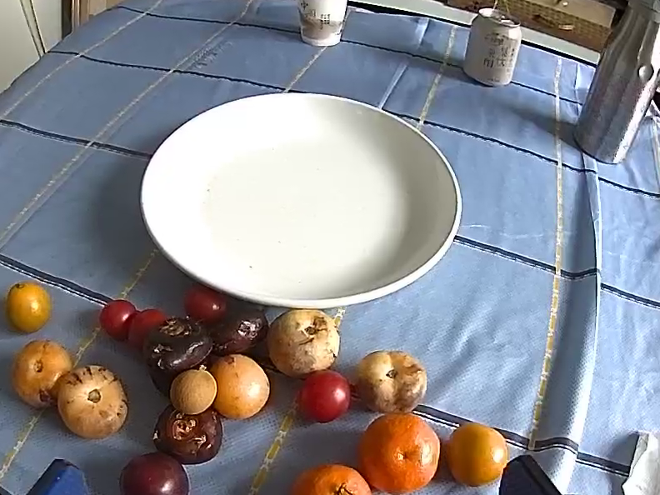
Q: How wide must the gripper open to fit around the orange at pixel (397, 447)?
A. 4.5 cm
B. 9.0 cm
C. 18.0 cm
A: A.
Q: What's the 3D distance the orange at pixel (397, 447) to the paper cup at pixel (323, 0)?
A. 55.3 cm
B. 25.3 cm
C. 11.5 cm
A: A.
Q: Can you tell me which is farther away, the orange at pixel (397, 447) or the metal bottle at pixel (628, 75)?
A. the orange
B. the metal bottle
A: B.
